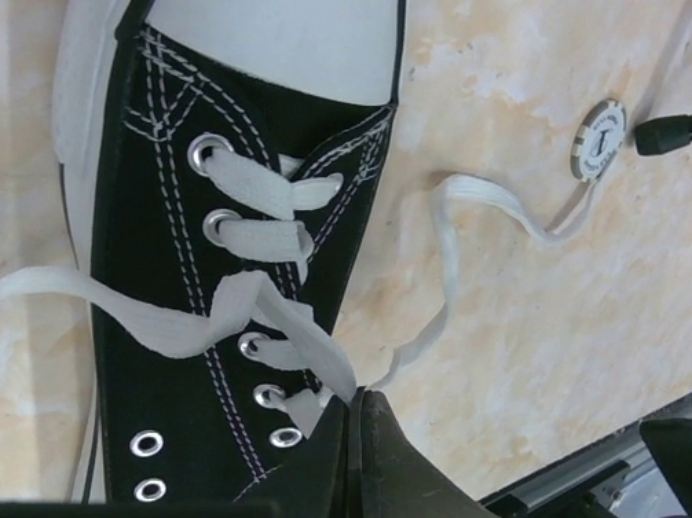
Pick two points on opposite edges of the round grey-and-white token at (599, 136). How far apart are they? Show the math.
Real size ~ 4.0 cm
Edges: (576, 176), (620, 103)
Apparent size = sqrt((620 - 576)**2 + (176 - 103)**2) = 85 px
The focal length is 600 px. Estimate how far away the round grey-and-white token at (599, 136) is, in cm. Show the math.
Depth = focal length * real size / apparent size = 600 * 4.0 / 85 = 28.2 cm
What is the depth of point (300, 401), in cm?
17.1
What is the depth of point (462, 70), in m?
0.216
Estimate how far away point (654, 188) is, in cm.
36.1
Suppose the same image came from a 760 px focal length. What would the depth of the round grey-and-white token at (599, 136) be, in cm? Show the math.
Depth = focal length * real size / apparent size = 760 * 4.0 / 85 = 35.8 cm
